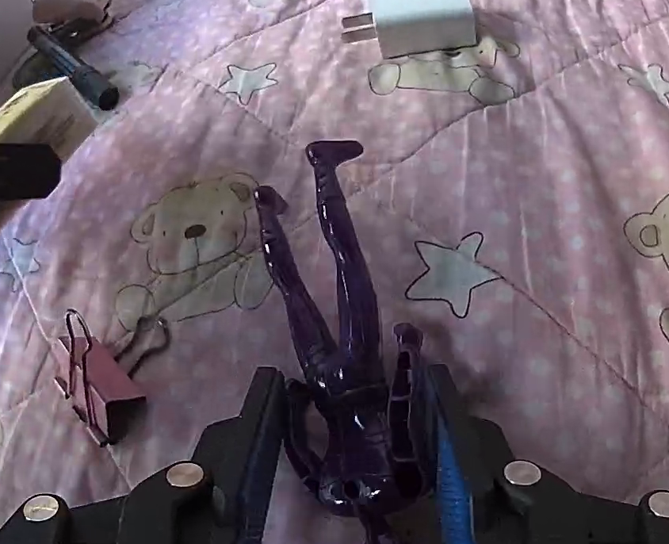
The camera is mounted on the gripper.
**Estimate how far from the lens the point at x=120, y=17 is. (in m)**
0.283 m

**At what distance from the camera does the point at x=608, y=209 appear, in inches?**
5.3 in

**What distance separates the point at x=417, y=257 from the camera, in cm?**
14.1 cm

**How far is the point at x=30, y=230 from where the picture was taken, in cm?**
18.9 cm

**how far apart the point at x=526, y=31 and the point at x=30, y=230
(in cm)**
23.8 cm

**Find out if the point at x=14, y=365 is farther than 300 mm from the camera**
No

